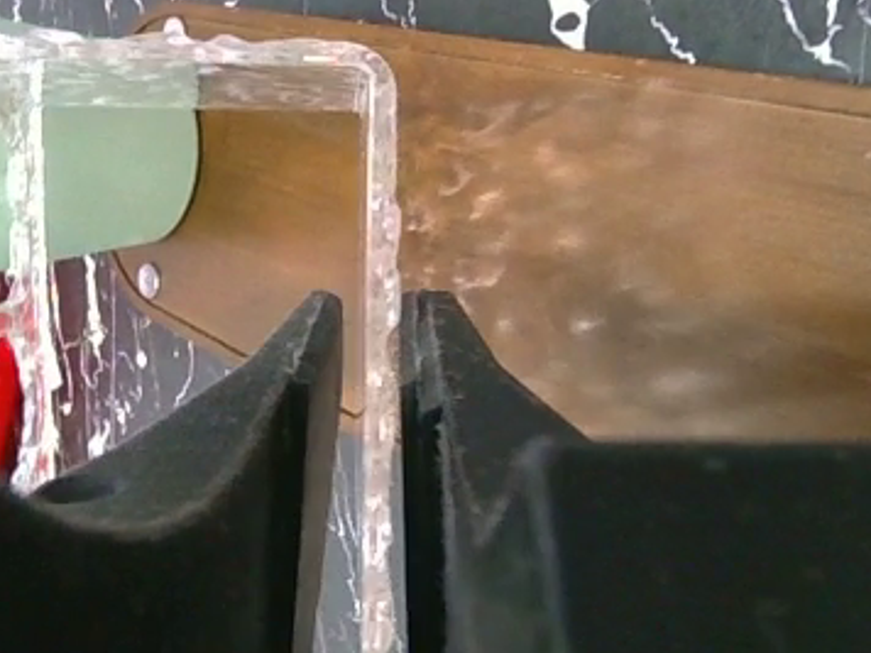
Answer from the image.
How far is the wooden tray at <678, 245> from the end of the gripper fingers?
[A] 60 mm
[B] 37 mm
[A] 60 mm
